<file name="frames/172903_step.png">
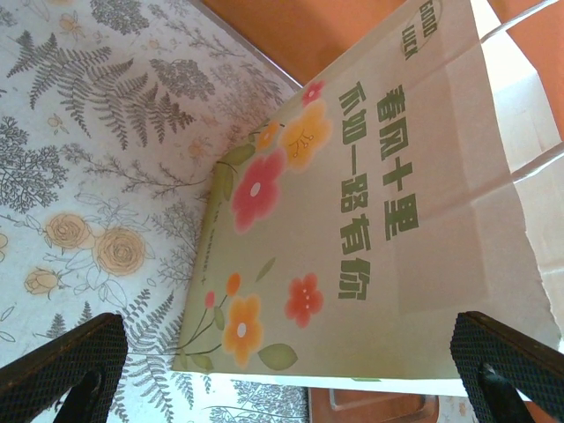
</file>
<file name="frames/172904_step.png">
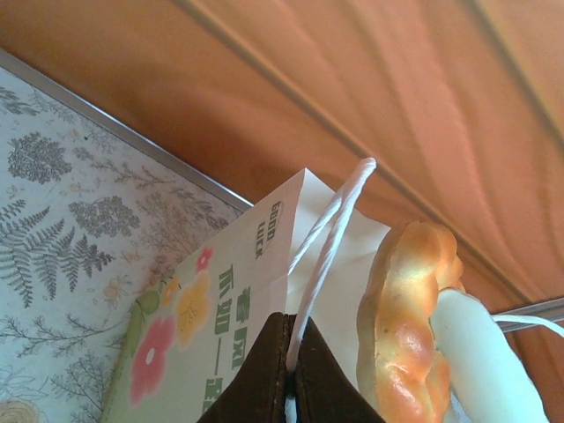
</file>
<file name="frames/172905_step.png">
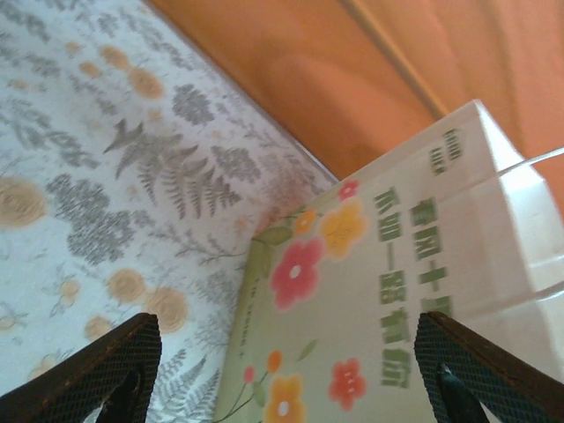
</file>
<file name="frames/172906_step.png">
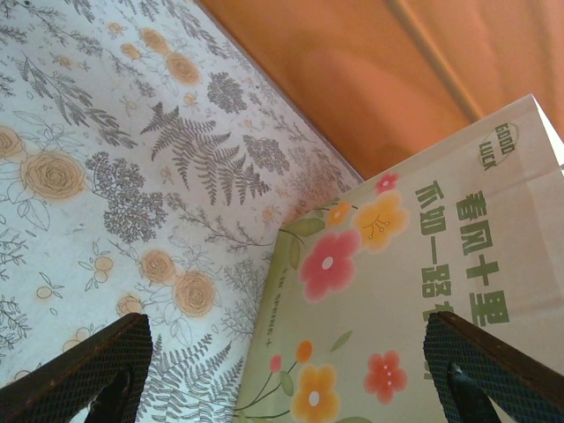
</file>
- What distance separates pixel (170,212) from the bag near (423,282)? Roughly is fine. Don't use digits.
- twenty-two centimetres
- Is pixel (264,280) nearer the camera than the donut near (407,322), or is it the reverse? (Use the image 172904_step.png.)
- the donut near (407,322)
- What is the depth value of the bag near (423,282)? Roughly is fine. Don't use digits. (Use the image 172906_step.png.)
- twenty-one centimetres
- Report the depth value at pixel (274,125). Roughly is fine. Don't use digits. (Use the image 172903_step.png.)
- twenty-nine centimetres
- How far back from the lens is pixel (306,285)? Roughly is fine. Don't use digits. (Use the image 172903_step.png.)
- nineteen centimetres
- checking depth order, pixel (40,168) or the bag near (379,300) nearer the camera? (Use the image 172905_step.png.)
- the bag near (379,300)
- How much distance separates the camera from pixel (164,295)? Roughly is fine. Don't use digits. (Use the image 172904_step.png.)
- thirty centimetres
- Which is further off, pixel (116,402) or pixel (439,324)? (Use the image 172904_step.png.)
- pixel (116,402)
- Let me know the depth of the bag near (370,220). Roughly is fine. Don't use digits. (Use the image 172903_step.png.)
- seventeen centimetres
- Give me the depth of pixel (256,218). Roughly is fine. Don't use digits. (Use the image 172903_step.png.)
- twenty-five centimetres
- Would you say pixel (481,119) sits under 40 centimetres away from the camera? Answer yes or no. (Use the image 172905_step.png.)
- yes
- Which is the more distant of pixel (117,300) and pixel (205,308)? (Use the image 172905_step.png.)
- pixel (205,308)
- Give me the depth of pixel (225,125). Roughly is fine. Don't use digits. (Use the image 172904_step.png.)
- forty-eight centimetres
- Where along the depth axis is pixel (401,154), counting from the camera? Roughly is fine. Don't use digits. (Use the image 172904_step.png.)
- fifty centimetres
